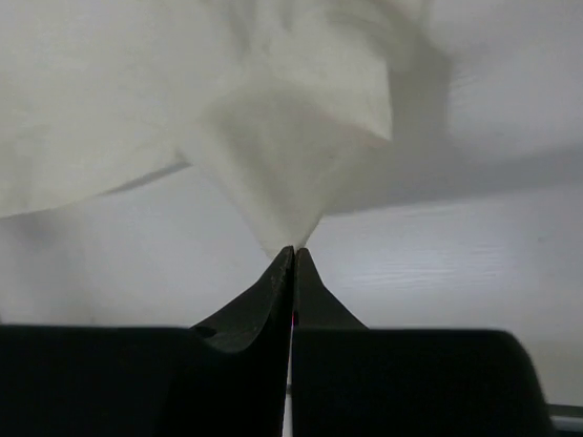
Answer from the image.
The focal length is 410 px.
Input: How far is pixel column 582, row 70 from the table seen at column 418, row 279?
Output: 6.5 inches
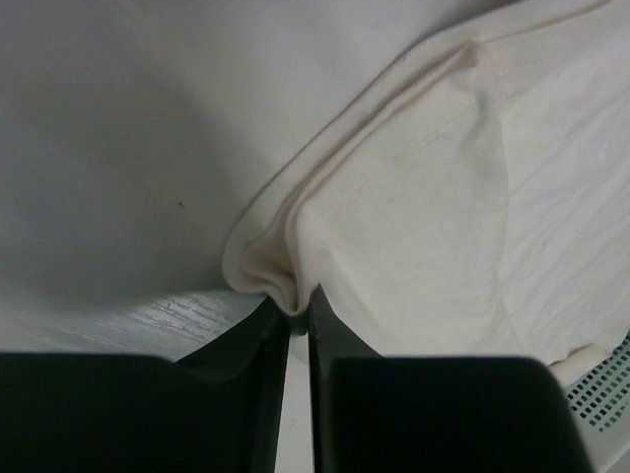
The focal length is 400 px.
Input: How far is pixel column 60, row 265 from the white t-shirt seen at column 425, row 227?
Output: 5.3 inches
